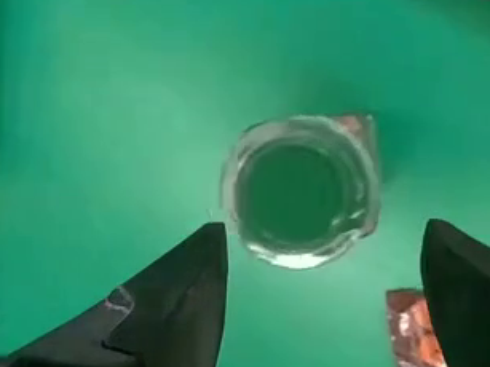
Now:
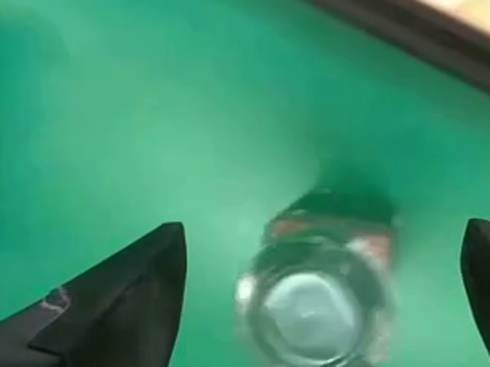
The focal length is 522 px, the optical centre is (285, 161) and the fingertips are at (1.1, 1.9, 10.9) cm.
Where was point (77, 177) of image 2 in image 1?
[90, 99]
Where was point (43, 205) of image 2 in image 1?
[59, 127]
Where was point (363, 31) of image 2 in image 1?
out of view
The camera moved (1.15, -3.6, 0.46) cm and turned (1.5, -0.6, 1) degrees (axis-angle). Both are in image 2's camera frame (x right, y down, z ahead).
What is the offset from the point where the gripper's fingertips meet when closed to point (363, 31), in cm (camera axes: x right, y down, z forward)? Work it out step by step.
In image 1: out of view, so can't triangulate
Depth by eye ≈ 23.8 cm
Right of the camera = (x − centre x) × depth / focal length = (363 − 285) × 23.8 / 522 = 3.6 cm
Down from the camera = (y − centre y) × depth / focal length = (31 − 161) × 23.8 / 522 = -5.9 cm
From the fingertips = (right, down, depth) − fingertips = (3.6, -5.9, 23.8) − (1.1, 1.9, 10.9) = (2.5, -7.8, 12.9) cm
Between the fingers? no
